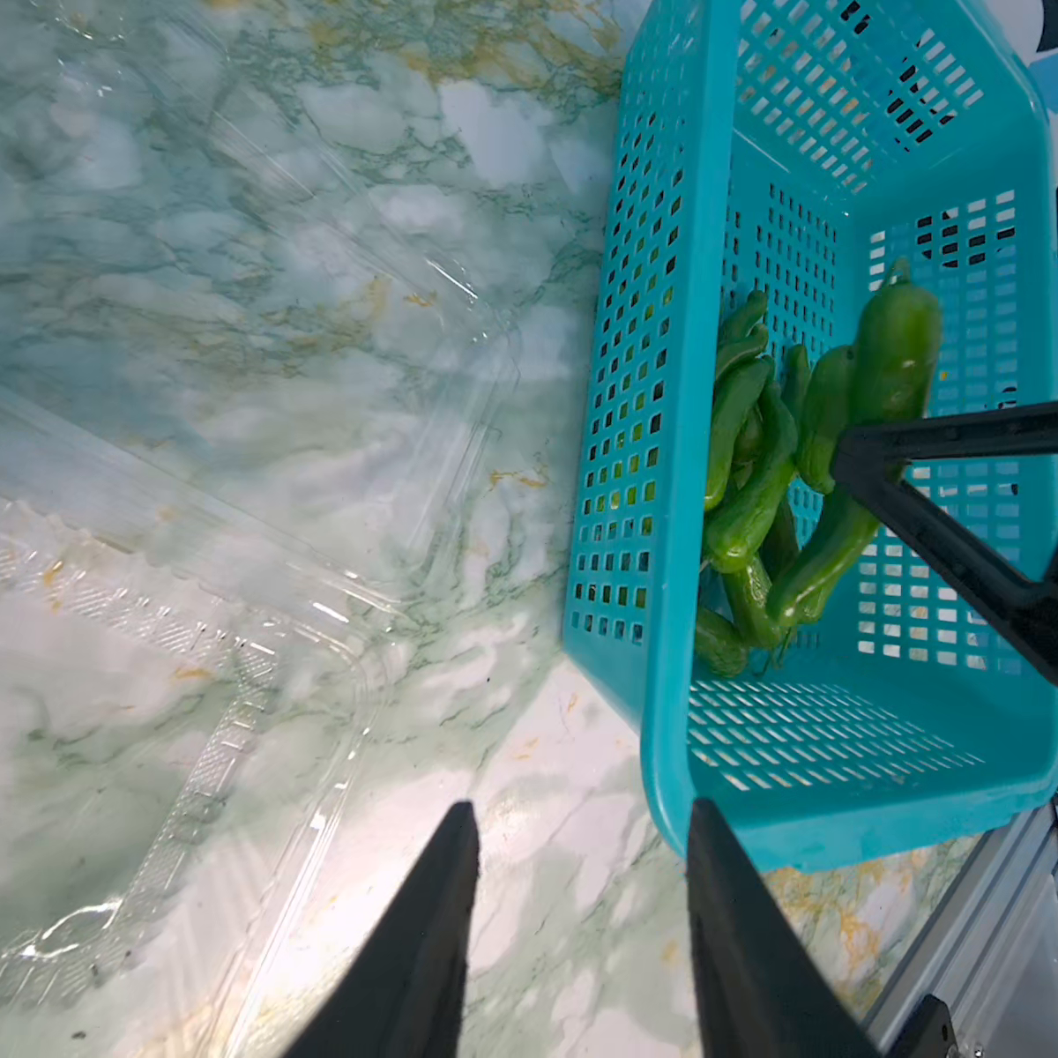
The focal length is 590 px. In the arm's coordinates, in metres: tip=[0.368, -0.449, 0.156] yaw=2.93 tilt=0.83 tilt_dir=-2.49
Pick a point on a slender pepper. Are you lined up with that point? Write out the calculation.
Slender pepper: pixel (740, 391)
Where the gripper would land if lowered straight down: (347, 701)
Gap right in the image ≈ 0.149 m
Gap up in the image ≈ 0.115 m
Image right, in the arm's axes = (cos(yaw), sin(yaw)) = (cos(2.93), sin(2.93)) = (-0.978, 0.210)
Image up, in the arm's axes = (-sin(yaw), cos(yaw)) = (-0.210, -0.978)
Move = gap right × image right + gap up × image up = 0.149 × (-0.978, 0.210) + 0.115 × (-0.210, -0.978) = (-0.170, -0.081) m
Goal = tip + move = (0.368, -0.449) + (-0.170, -0.081) = (0.198, -0.530) m
Length of the move = √((-0.170)² + (-0.081)²) = 0.188 m
Lined up (within 0.02 m)? 0.188 ≥ 0.02, so no
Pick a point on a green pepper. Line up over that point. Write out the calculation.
Green pepper: pixel (733, 531)
Where the gripper would land if lowered straight down: (347, 701)
Gap right in the image ≈ 0.136 m
Gap up in the image ≈ 0.056 m
Image right, in the arm's axes = (cos(yaw), sin(yaw)) = (cos(2.93), sin(2.93)) = (-0.978, 0.210)
Image up, in the arm's axes = (-sin(yaw), cos(yaw)) = (-0.210, -0.978)
Move = gap right × image right + gap up × image up = 0.136 × (-0.978, 0.210) + 0.056 × (-0.210, -0.978) = (-0.145, -0.026) m
Goal = tip + move = (0.368, -0.449) + (-0.145, -0.026) = (0.223, -0.475) m
Length of the move = √((-0.145)² + (-0.026)²) = 0.147 m
Lined up to begin with (within 0.02 m)? 0.147 ≥ 0.02, so no
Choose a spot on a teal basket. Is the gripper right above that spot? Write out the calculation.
Teal basket: pixel (834, 134)
Where the gripper would land if lowered straight down: (347, 701)
Gap right in the image ≈ 0.243 m
Gap up in the image ≈ 0.272 m
Image right, in the arm's axes = (cos(yaw), sin(yaw)) = (cos(2.93), sin(2.93)) = (-0.978, 0.210)
Image up, in the arm's axes = (-sin(yaw), cos(yaw)) = (-0.210, -0.978)
Move = gap right × image right + gap up × image up = 0.243 × (-0.978, 0.210) + 0.272 × (-0.210, -0.978) = (-0.295, -0.215) m
Goal = tip + move = (0.368, -0.449) + (-0.295, -0.215) = (0.073, -0.664) m
Length of the move = √((-0.295)² + (-0.215)²) = 0.365 m
Lined up (within 0.02 m)? 0.365 ≥ 0.02, so no
